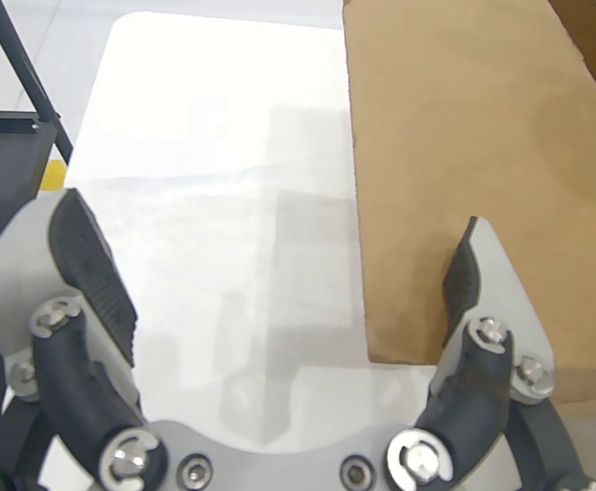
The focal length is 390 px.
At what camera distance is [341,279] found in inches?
11.35

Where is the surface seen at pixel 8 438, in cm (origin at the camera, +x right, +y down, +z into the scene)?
(-5.7, 3.9, 7.4)

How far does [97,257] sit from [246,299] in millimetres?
174

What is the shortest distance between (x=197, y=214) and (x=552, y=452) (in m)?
0.253

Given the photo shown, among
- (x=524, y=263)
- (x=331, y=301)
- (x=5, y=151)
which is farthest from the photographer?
(x=5, y=151)

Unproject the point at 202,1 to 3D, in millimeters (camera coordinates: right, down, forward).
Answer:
(-372, -958, 1389)

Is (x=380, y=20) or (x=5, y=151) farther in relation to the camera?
(x=5, y=151)

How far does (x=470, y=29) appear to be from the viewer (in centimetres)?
18.9

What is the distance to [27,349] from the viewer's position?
0.077 m

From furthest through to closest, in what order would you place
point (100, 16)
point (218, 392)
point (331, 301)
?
point (100, 16), point (331, 301), point (218, 392)

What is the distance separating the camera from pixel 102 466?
2.27 inches

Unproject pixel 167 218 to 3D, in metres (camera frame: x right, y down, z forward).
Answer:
(-0.097, -0.019, 0.283)

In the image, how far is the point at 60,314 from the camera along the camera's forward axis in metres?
0.075

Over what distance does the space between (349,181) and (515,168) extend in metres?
0.181

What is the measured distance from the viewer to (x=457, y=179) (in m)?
0.147

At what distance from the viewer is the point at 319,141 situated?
0.339 m

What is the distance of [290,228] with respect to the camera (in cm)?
29.8

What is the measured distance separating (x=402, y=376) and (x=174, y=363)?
14.7 centimetres

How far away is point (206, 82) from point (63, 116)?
960 mm

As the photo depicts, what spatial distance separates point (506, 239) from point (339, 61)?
31.6 cm

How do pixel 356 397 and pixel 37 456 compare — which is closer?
pixel 37 456

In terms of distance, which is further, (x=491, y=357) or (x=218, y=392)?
(x=218, y=392)

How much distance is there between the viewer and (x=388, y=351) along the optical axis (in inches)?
4.83
